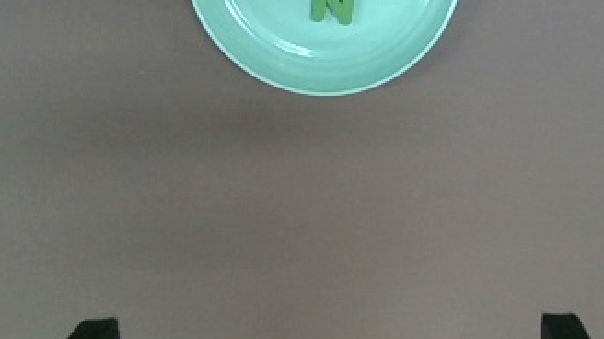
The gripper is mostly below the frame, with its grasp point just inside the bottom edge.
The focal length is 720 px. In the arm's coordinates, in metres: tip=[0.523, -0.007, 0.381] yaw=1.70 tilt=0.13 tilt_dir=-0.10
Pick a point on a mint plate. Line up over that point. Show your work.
Mint plate: pixel (374, 58)
Spot straight below the gripper: (372, 29)
Error right in the picture ≈ 0.001 m
Error up in the picture ≈ -0.021 m
Picture right, in the arm's axes = (cos(yaw), sin(yaw)) = (cos(1.70), sin(1.70)) = (-0.129, 0.992)
Picture up, in the arm's axes = (-sin(yaw), cos(yaw)) = (-0.992, -0.129)
Move = error right × picture right + error up × picture up = 0.001 × (-0.129, 0.992) + (-0.021) × (-0.992, -0.129) = (0.021, 0.004) m
Goal = tip + move = (0.523, -0.007) + (0.021, 0.004) = (0.544, -0.003) m
Distance to move = √(0.021² + 0.004²) = 0.021 m
Lined up to begin with (within 0.02 m)? 0.021 ≥ 0.02, so no
